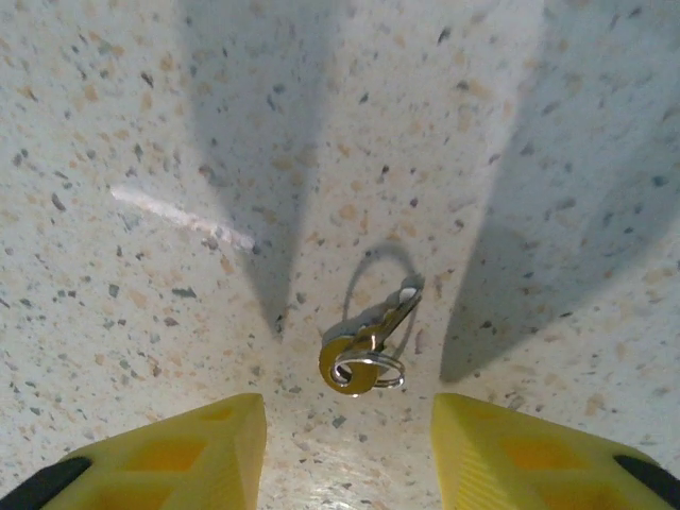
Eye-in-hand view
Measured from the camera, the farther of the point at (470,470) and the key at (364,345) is the key at (364,345).
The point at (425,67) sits 7.3 centimetres from the camera.
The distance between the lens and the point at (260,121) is 8.0 centimetres.
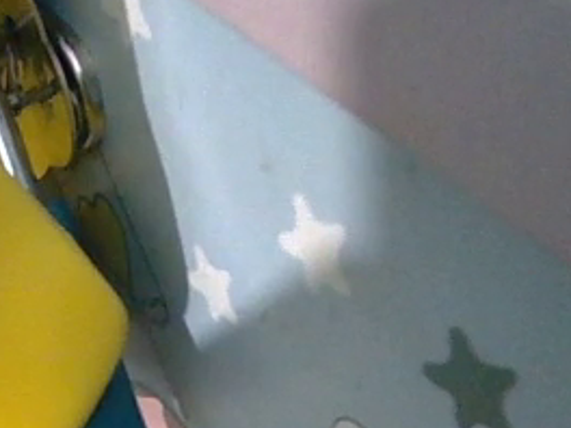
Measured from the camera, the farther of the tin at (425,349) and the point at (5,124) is the point at (5,124).
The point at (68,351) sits 6.5 centimetres from the camera.
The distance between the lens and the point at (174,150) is 6.4 centimetres.
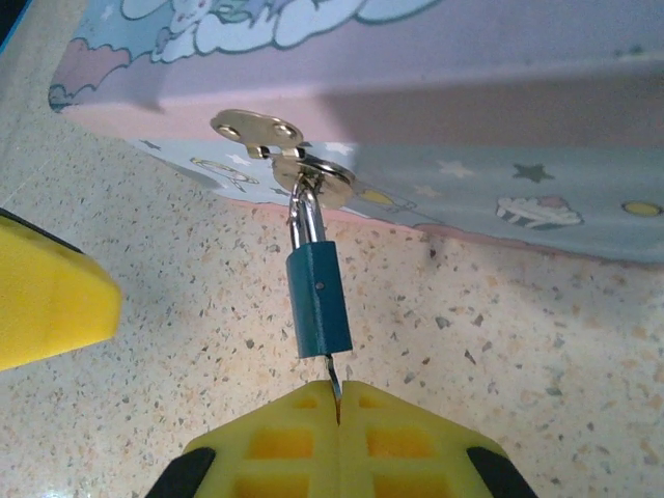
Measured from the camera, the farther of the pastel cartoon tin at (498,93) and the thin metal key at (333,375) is the thin metal key.
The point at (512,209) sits 8.2 centimetres from the camera.
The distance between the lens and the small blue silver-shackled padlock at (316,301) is 8.6 centimetres.
